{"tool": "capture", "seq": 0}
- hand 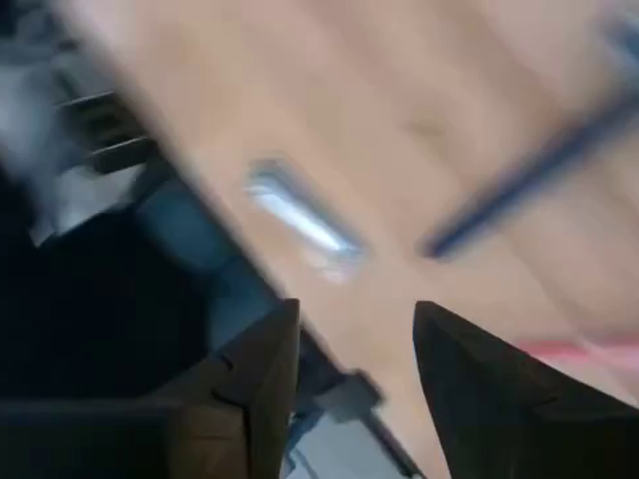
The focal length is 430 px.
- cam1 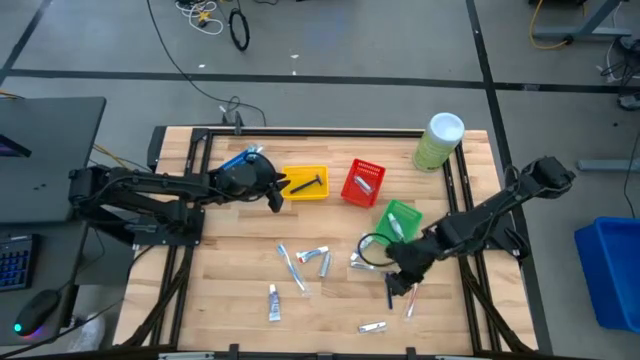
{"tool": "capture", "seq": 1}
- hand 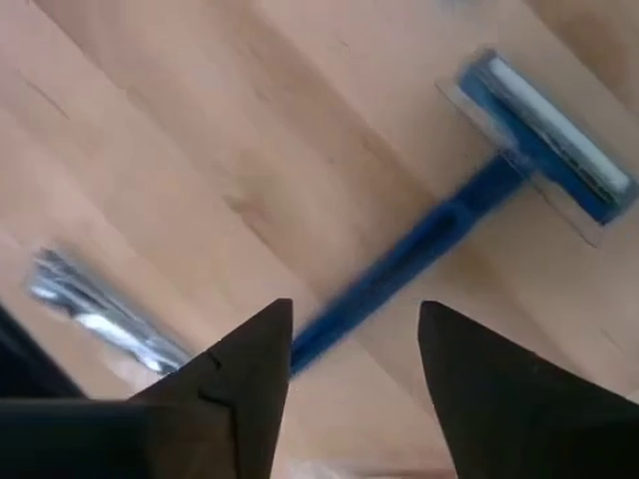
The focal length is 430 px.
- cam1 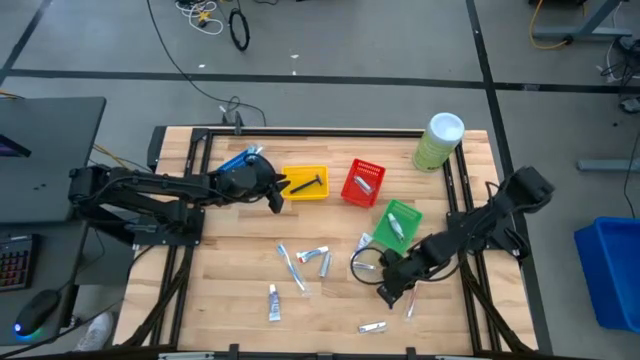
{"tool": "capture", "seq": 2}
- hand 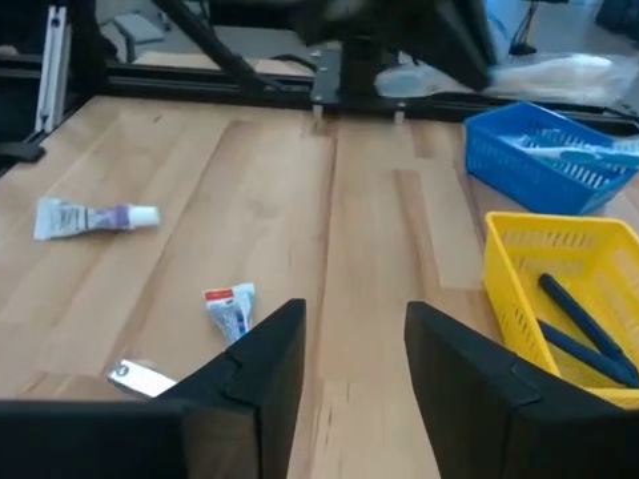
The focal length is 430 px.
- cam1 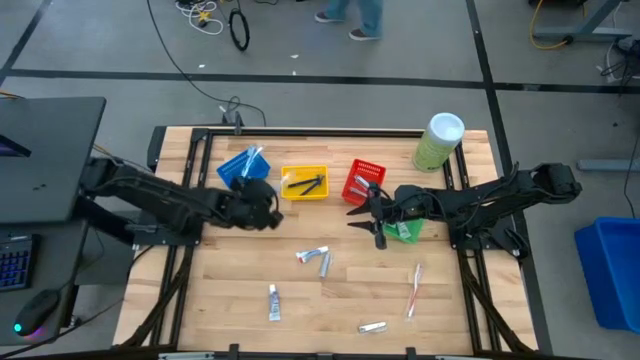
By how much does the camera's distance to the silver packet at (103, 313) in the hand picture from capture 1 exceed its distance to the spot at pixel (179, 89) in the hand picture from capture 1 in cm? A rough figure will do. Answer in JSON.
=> {"result_cm": 4}
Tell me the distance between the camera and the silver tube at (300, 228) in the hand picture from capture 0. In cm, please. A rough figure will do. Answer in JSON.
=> {"result_cm": 25}
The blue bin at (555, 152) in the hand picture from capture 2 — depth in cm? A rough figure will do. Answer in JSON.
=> {"result_cm": 42}
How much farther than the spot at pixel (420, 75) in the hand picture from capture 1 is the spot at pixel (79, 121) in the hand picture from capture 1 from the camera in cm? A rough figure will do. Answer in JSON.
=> {"result_cm": 5}
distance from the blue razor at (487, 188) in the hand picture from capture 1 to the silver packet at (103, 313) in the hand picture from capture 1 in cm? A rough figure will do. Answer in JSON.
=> {"result_cm": 15}
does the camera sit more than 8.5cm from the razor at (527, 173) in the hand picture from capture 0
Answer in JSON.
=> {"result": true}
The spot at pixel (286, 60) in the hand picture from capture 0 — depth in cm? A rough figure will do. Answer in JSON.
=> {"result_cm": 21}
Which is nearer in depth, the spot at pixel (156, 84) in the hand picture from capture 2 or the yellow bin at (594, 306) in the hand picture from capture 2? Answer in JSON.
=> {"result": "yellow bin at (594, 306) in the hand picture from capture 2"}
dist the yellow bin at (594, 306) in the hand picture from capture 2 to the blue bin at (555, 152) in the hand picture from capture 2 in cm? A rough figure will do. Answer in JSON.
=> {"result_cm": 16}
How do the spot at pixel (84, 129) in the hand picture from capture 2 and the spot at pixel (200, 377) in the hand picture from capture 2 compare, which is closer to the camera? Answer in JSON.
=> {"result": "spot at pixel (200, 377) in the hand picture from capture 2"}
